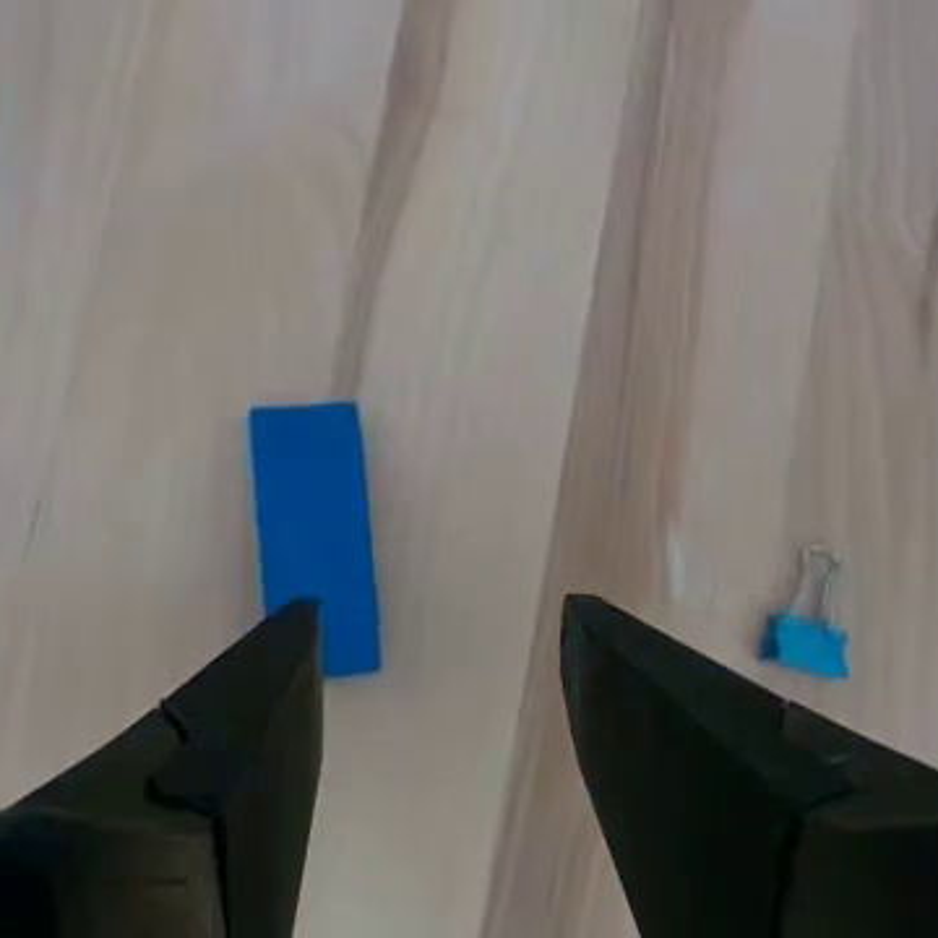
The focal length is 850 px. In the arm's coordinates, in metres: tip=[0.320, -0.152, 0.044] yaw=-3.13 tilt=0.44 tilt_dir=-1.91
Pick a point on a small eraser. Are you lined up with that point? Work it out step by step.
Small eraser: at (313, 535)
Going straight down, the gripper lands at: (377, 599)
Offset right in the image: about -0.011 m
Offset up in the image: about 0.011 m
Image right, in the arm's axes = (cos(yaw), sin(yaw)) = (cos(-3.13), sin(-3.13)) = (-1.000, -0.012)
Image up, in the arm's axes = (-sin(yaw), cos(yaw)) = (0.012, -1.000)
Move = offset right * image right + offset up * image up = -0.011 * (-1.000, -0.012) + 0.011 * (0.012, -1.000) = (0.011, -0.011) m
Goal = tip + move = (0.320, -0.152) + (0.011, -0.011) = (0.331, -0.163) m
Length of the move = sqrt(0.011^2 + (-0.011)^2) = 0.016 m
Lined up (within 0.02 m)? 0.016 < 0.02, so yes
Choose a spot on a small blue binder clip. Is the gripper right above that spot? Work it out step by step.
Small blue binder clip: at (806, 634)
Going straight down, the gripper lands at: (377, 599)
Offset right in the image: about 0.085 m
Offset up in the image: about -0.009 m
Image right, in the arm's axes = (cos(yaw), sin(yaw)) = (cos(-3.13), sin(-3.13)) = (-1.000, -0.012)
Image up, in the arm's axes = (-sin(yaw), cos(yaw)) = (0.012, -1.000)
Move = offset right * image right + offset up * image up = 0.085 * (-1.000, -0.012) + (-0.009) * (0.012, -1.000) = (-0.085, 0.008) m
Goal = tip + move = (0.320, -0.152) + (-0.085, 0.008) = (0.235, -0.144) m
Length of the move = sqrt((-0.085)^2 + 0.008^2) = 0.085 m
Lined up (within 0.02 m)? 0.085 >= 0.02, so no
